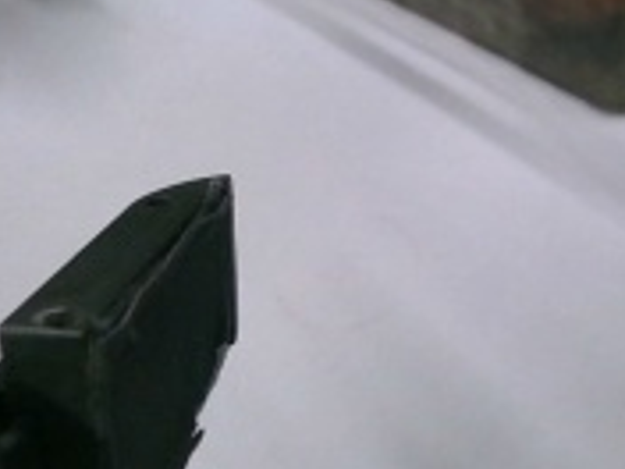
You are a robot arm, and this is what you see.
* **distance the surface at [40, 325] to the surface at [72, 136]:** 8.8 in
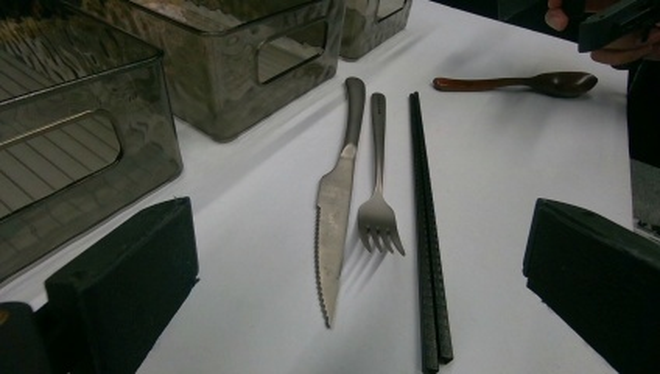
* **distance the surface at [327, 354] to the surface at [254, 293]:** 1.8 in
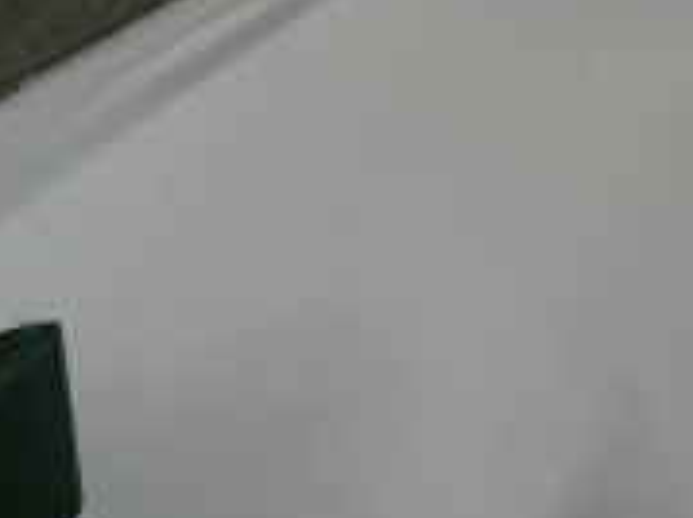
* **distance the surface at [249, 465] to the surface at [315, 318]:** 1.5 in
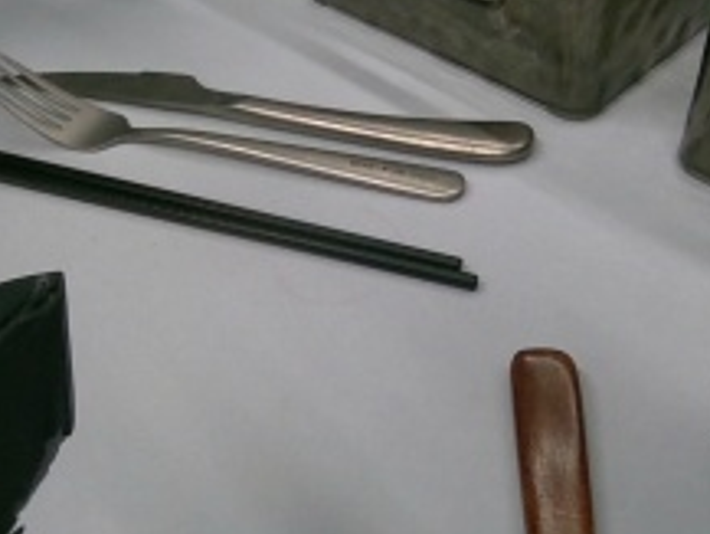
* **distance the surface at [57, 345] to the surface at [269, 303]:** 5.0 in
